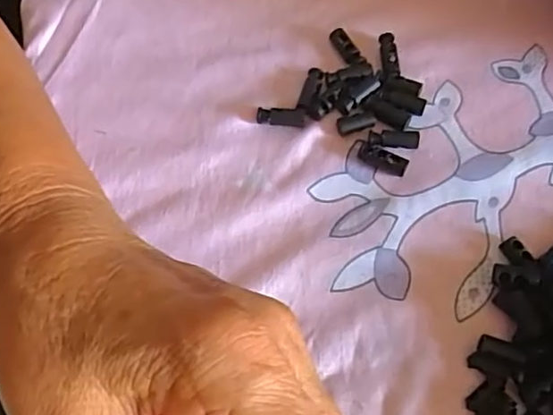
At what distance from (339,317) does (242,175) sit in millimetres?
84

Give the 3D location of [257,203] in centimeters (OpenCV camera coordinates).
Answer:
(-0.9, -0.2, 27.9)

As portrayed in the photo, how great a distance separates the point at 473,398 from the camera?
0.234 m

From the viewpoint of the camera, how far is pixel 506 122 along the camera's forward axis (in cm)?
29.2

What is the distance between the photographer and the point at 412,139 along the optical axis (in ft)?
0.940

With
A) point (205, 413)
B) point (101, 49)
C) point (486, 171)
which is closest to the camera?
point (205, 413)

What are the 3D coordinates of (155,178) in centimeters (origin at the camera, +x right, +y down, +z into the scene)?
(-6.0, -1.4, 29.0)

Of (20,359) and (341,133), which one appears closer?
(20,359)

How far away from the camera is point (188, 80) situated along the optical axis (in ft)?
1.033

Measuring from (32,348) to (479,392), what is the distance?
17.0 centimetres

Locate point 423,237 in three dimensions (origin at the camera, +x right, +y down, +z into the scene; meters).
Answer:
(0.068, 0.014, 0.269)

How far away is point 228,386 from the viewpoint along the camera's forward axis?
0.141 metres

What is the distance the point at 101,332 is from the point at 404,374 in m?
0.138

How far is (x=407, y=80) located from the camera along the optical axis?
300 millimetres

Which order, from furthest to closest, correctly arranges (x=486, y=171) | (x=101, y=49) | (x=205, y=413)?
(x=101, y=49), (x=486, y=171), (x=205, y=413)

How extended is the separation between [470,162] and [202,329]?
0.612 feet

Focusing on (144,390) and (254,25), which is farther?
(254,25)

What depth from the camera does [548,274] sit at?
24.8cm

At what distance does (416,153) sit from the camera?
28.7 centimetres

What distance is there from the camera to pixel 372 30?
32.1cm

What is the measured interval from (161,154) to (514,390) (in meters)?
0.193

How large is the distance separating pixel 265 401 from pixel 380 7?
9.94 inches

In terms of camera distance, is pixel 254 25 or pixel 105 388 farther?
pixel 254 25
